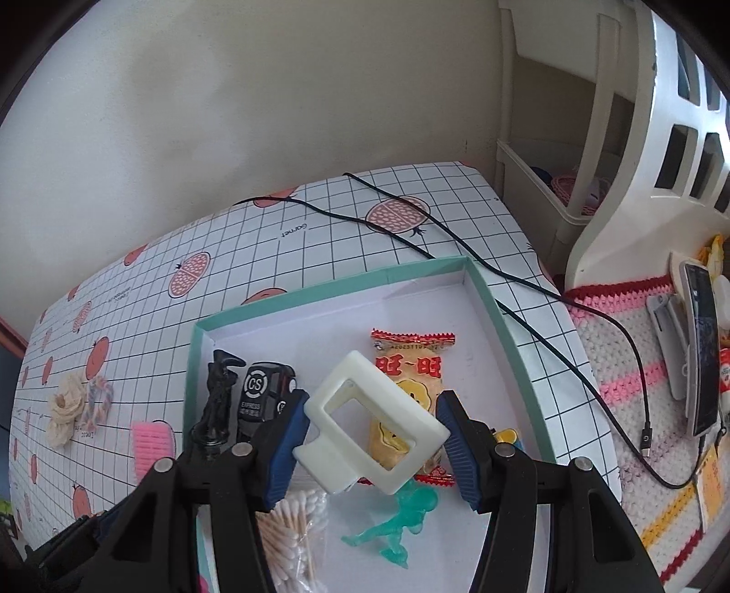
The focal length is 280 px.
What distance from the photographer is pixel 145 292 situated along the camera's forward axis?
0.965 ft

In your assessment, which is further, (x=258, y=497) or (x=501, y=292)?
(x=501, y=292)

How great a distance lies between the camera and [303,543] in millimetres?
116

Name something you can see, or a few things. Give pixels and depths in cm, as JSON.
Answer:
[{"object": "snack packet", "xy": [413, 365], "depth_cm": 16.5}]

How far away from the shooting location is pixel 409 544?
0.423 ft

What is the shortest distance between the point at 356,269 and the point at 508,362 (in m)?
0.150

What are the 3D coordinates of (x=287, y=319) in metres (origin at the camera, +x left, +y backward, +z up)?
(0.067, -0.221, 0.002)

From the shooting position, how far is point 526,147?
0.338 metres

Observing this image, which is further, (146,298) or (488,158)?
(488,158)

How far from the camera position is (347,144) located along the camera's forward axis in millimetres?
369

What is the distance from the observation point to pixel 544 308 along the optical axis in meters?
0.200

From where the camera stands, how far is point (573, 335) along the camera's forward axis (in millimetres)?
183

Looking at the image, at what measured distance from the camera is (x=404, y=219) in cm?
27.6

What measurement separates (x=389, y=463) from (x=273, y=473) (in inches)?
3.24

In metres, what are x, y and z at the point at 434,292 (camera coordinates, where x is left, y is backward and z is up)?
(-0.051, -0.219, 0.023)

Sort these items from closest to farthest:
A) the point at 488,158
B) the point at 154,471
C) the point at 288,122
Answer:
the point at 154,471 → the point at 288,122 → the point at 488,158

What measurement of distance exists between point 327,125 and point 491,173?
0.286 metres

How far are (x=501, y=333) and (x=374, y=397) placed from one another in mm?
112
